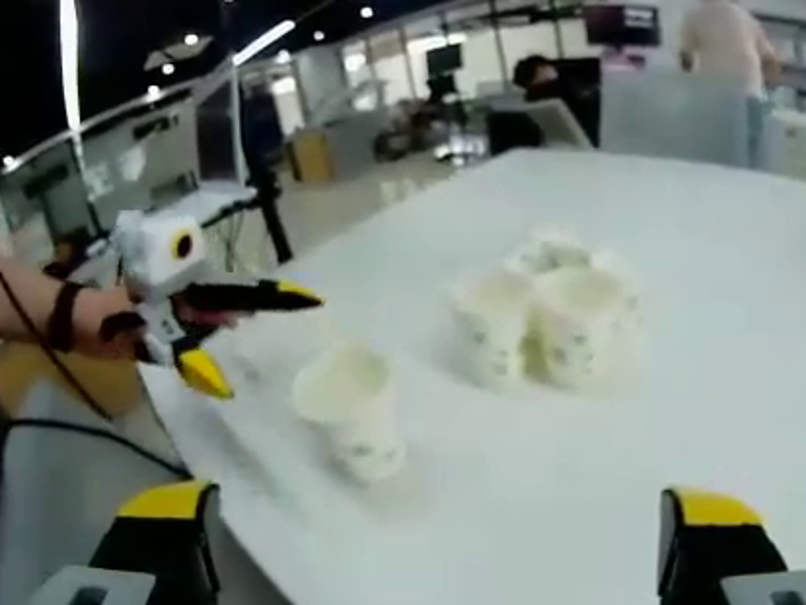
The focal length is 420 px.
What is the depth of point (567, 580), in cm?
20.0
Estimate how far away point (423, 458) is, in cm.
30.9
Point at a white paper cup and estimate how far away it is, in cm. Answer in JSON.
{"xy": [343, 391], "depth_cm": 28.8}
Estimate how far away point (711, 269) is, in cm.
45.7
